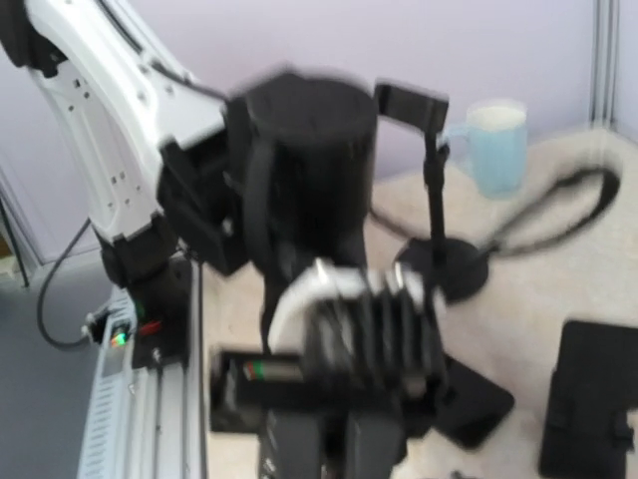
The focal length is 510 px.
nearest to cam (the spot at 579,291|the spot at 212,409) ... The spot at 212,409
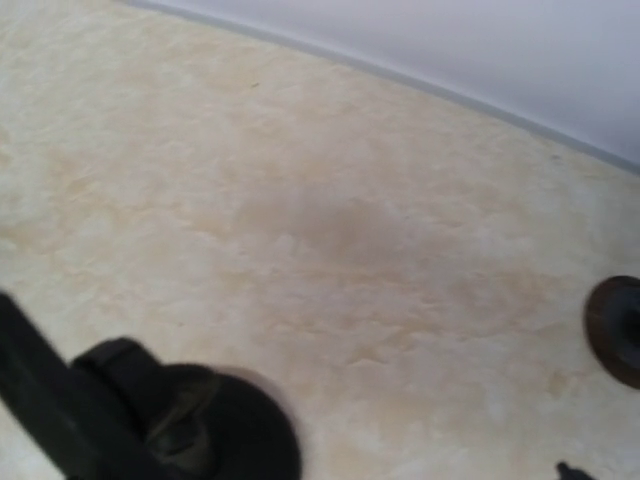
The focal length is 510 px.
nearest to cam (the spot at 219,458|the spot at 54,15) ... The spot at 219,458
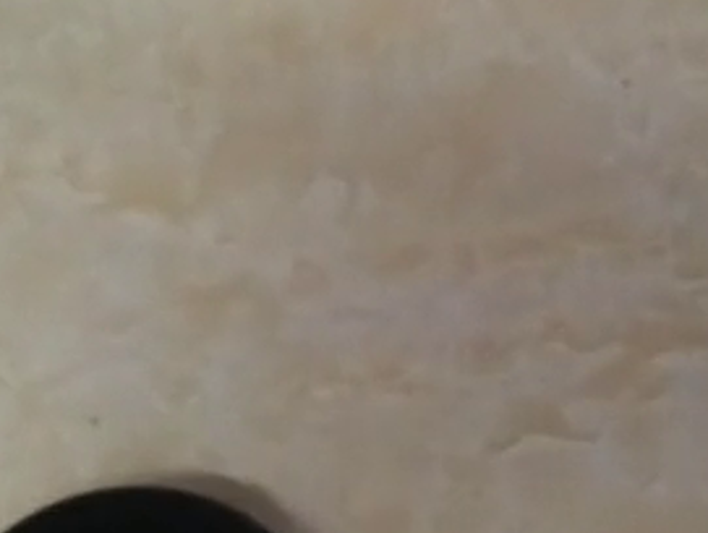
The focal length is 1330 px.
nearest to cam (the spot at 372,27|the spot at 591,322) ... The spot at 591,322
